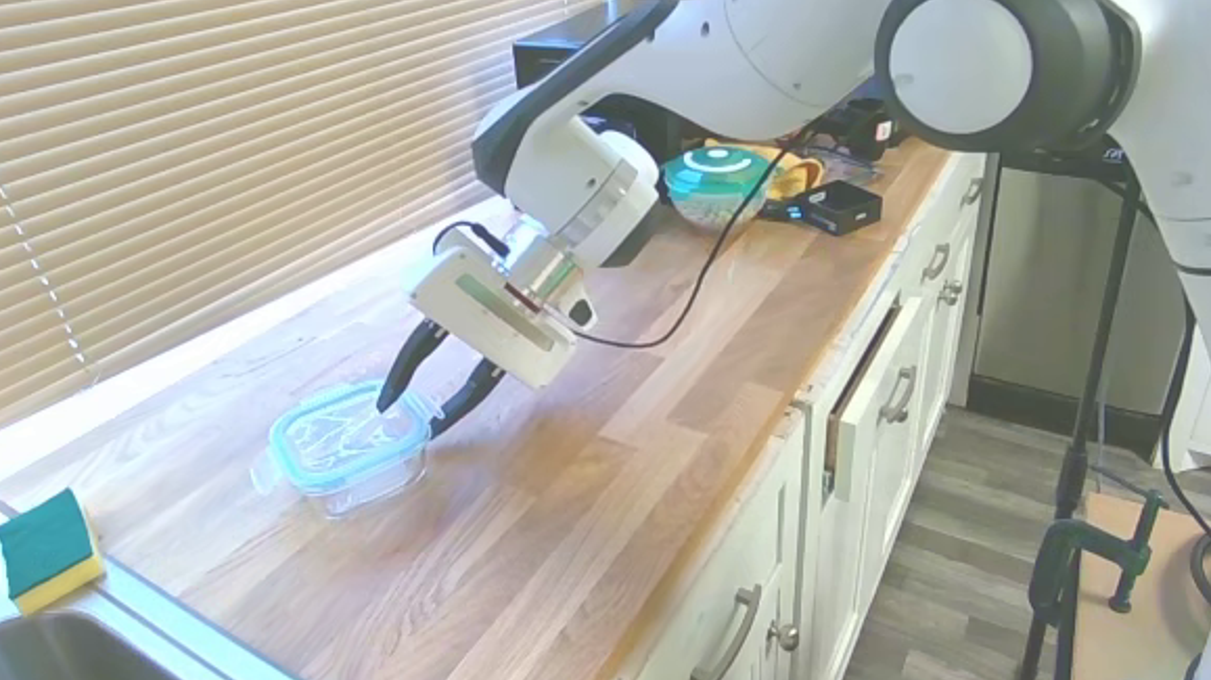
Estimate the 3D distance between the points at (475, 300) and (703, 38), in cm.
35.8
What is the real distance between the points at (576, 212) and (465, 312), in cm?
16.5
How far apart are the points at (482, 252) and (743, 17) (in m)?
0.35
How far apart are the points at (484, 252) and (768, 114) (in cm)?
34.2
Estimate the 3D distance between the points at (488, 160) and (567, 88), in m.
0.10
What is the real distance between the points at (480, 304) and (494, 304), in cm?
1.7
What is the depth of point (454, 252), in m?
0.76
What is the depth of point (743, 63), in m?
0.54
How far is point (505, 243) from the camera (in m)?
0.80
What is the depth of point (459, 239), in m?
0.77
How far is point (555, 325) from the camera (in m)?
0.84
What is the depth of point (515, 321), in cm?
82.3
